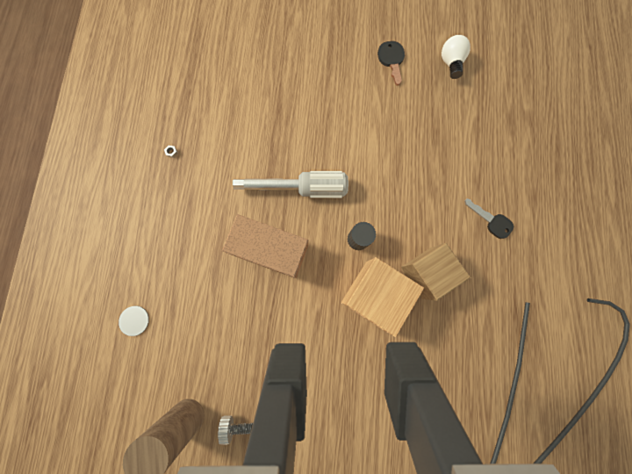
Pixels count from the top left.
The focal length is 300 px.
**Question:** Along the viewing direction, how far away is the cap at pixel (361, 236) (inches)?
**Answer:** ~9.7 inches

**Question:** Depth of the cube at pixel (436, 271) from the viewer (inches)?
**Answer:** ~9.4 inches

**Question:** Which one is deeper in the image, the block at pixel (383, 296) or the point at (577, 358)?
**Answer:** the point at (577, 358)

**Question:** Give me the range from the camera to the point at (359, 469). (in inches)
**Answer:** ~9.6 inches

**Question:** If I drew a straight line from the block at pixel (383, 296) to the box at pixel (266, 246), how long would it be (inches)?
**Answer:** ~3.9 inches

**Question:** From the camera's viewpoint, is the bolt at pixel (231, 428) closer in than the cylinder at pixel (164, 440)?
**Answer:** no

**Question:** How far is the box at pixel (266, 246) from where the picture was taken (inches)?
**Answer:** ~9.5 inches

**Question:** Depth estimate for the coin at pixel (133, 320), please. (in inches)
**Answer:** ~10.1 inches

